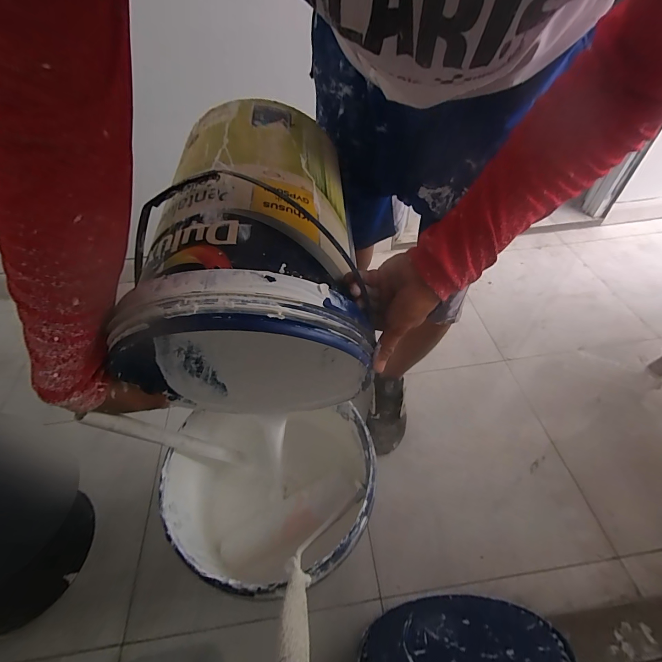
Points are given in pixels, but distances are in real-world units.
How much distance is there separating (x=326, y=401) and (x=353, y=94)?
0.466m

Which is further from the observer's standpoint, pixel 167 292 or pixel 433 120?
pixel 433 120

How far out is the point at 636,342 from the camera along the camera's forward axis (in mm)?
1028

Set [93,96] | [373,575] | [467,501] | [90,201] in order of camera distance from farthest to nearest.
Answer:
[467,501] → [373,575] → [90,201] → [93,96]

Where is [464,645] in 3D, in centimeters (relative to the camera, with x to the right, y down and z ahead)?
(20.5, 48.1, 50.9)

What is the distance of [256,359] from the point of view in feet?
1.844

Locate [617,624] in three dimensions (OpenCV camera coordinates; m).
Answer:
(0.530, 0.543, 0.614)

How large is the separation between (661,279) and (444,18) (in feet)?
5.054

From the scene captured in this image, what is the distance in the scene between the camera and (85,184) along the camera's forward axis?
226 millimetres

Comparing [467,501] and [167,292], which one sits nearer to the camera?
[167,292]

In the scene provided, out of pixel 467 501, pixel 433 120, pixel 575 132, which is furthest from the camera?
pixel 467 501

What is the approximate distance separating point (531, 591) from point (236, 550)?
1.918ft

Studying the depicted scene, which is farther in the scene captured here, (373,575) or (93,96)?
(373,575)

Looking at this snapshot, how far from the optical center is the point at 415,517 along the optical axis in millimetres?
772

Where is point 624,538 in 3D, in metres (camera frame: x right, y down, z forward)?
(0.629, 0.445, 0.713)

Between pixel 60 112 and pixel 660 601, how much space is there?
1.149 metres

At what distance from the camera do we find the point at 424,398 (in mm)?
941

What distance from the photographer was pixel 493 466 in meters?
0.835

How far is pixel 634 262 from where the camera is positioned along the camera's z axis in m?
1.286

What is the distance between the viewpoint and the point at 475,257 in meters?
0.325

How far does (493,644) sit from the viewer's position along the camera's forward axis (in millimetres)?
497

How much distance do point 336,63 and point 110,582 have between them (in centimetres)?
104.9

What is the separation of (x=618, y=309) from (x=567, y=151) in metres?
1.132
